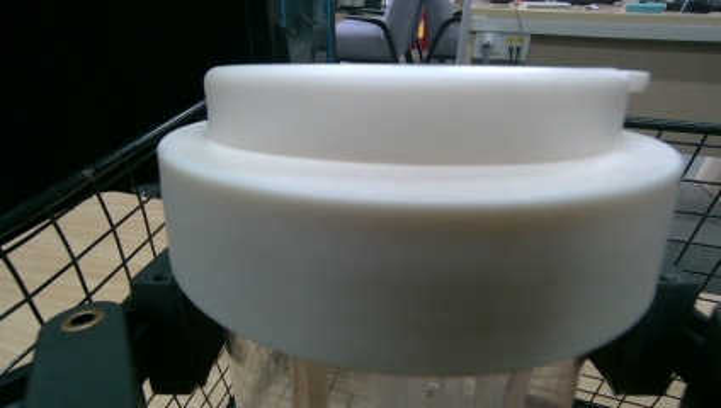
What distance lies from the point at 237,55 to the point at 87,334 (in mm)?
1214

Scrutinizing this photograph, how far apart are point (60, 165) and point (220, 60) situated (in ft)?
1.77

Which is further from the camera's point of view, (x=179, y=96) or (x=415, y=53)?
(x=415, y=53)

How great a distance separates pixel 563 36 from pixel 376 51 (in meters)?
2.02

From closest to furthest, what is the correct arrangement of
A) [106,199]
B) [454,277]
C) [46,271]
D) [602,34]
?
[454,277] → [46,271] → [106,199] → [602,34]

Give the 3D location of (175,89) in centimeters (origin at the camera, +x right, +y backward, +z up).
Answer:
(-61.0, -122.4, 38.6)

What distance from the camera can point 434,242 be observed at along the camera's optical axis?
44 mm

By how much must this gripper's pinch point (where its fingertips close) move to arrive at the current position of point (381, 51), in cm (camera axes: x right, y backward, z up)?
(17.5, -285.5, 124.4)

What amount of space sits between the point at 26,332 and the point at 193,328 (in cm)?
26.8

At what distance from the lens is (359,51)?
2994 millimetres

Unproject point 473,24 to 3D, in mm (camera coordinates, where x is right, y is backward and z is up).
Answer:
(372, -1190, 585)

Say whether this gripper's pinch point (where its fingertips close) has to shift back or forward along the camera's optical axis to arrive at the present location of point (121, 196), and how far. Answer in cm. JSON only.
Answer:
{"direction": "forward", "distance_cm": 28.8}

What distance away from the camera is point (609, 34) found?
43.73 inches

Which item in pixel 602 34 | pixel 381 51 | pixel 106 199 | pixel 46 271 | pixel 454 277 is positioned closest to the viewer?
pixel 454 277

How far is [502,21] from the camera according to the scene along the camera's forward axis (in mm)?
1166

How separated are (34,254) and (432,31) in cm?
340.8

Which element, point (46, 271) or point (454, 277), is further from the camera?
point (46, 271)

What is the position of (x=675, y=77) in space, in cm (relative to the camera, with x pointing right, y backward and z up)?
(97.4, -112.6, 39.3)

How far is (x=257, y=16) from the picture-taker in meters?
1.09

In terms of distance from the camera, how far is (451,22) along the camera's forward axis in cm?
307.3

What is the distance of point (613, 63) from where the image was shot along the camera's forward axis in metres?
1.15

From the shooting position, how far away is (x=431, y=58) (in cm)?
327.2

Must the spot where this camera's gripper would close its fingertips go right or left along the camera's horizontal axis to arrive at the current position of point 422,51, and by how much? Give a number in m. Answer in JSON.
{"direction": "right", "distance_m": 0.570}

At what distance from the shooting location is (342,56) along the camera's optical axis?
3.03 meters

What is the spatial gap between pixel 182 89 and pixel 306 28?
54.6 cm

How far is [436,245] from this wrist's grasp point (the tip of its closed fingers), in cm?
6.8

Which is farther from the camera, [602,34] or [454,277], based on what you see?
[602,34]
